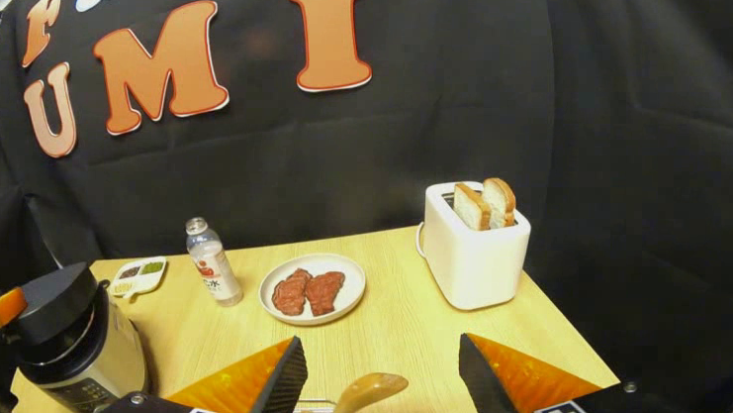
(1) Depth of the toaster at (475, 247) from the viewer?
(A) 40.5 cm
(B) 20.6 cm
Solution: A
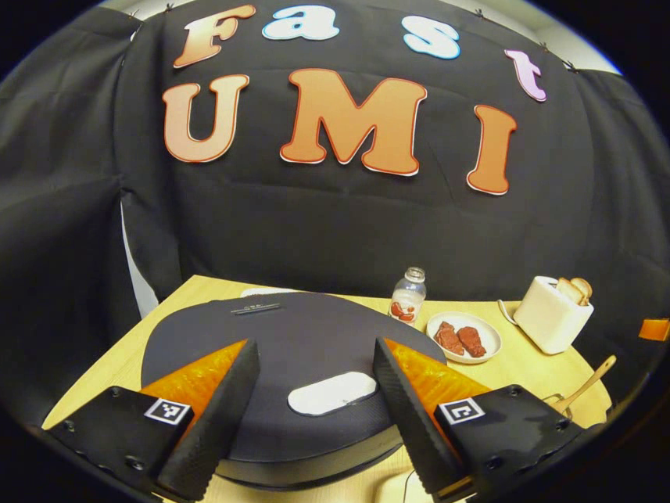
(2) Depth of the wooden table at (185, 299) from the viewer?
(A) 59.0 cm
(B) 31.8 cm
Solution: A
